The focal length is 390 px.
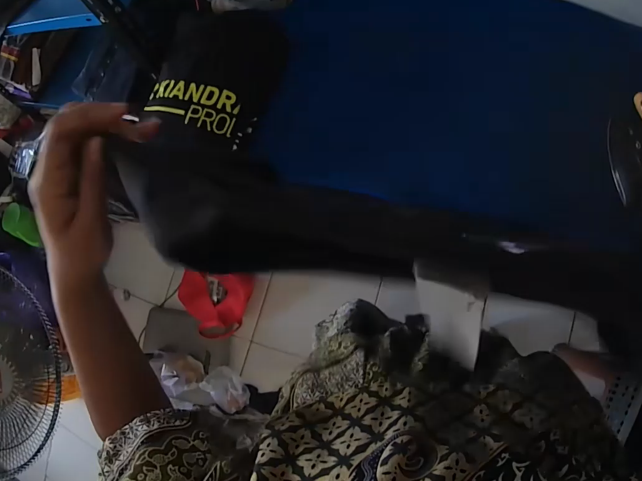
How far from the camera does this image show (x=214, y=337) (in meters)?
1.40

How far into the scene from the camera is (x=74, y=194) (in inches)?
7.46

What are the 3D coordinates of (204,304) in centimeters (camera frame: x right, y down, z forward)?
(-43.5, 25.7, 142.0)

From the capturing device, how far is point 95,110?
0.17 meters

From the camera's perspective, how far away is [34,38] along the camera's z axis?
930 millimetres

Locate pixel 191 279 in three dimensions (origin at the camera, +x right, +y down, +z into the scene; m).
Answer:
(-0.485, 0.157, 1.401)

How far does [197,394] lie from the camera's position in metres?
1.37

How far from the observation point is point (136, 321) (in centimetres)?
146.4

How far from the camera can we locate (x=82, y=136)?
0.17m

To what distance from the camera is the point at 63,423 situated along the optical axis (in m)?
0.60

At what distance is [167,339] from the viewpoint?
4.375ft
